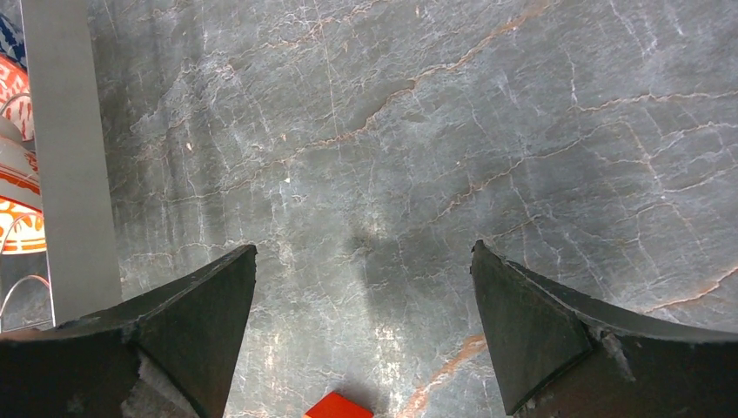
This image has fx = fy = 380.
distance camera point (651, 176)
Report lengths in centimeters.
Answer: 14.0 cm
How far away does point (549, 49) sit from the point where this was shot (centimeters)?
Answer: 15.5 cm
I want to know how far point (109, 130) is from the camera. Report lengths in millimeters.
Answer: 270 mm
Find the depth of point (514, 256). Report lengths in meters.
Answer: 0.158 m
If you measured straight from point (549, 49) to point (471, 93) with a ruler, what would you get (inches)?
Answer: 1.4 in
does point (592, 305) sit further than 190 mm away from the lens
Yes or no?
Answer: no
